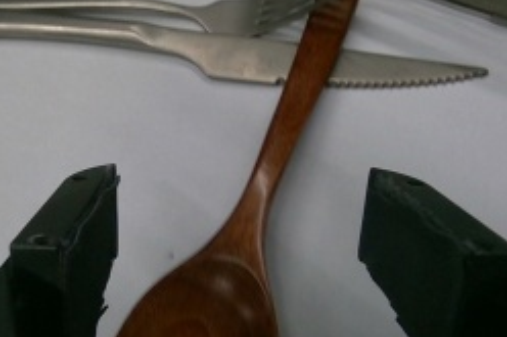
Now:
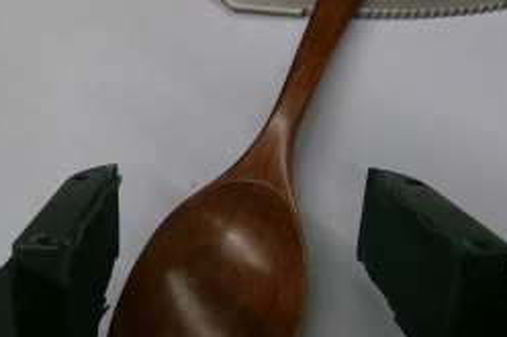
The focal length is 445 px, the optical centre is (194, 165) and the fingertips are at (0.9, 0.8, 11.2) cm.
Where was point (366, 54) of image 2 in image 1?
[338, 122]
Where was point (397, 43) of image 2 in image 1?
[367, 111]
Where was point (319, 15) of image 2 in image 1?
[292, 84]
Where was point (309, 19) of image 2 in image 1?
[283, 88]
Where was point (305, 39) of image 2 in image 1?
[279, 108]
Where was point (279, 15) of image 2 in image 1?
[254, 84]
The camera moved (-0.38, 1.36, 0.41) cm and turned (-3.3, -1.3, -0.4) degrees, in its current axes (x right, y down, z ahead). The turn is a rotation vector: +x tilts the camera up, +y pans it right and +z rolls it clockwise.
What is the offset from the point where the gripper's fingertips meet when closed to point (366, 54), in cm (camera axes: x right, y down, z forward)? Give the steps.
Same point in image 1: (338, 122)
Lens distortion: small
Corrected for the turn = (338, 122) rotated by (3.3, 1.3, 0.4) degrees = (351, 97)
Shift in y = 97 - 54 = 43 px
Pixels from centre = 97 - 165 = -68 px
Depth = (focal length * move down - pixels from centre * move ahead) / shift = (445 * 1.36 - (-68) * 0.41) / 43 = (605.2 - (-27.88)) / 43 = 633.08 / 43 = 14.7 cm
Right of the camera = (x - centre x) * depth / focal length = (366 - 194) * 14.7 / 445 = 5.7 cm
Down from the camera = (y - centre y) * depth / focal length = (54 - 165) * 14.7 / 445 = -3.7 cm
From the fingertips = (right, down, depth) - fingertips = (5.7, -3.7, 14.7) - (0.9, 0.8, 11.2) = (4.8, -4.5, 3.5) cm
Between the fingers? no
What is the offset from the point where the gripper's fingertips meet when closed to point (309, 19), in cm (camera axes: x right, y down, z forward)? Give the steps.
Same point in image 1: (283, 88)
Lens distortion: small
Corrected for the turn = (283, 88) rotated by (3.3, 1.3, 0.4) degrees = (295, 62)
Shift in y = 62 - 19 = 43 px
Pixels from centre = 62 - 165 = -103 px
Depth = (focal length * move down - pixels from centre * move ahead) / shift = (445 * 1.36 - (-103) * 0.41) / 43 = (605.2 - (-42.23)) / 43 = 647.43 / 43 = 15.1 cm
Right of the camera = (x - centre x) * depth / focal length = (309 - 194) * 15.1 / 445 = 3.9 cm
Down from the camera = (y - centre y) * depth / focal length = (19 - 165) * 15.1 / 445 = -5.0 cm
From the fingertips = (right, down, depth) - fingertips = (3.9, -5.0, 15.1) - (0.9, 0.8, 11.2) = (3.0, -5.8, 3.9) cm
Between the fingers? no
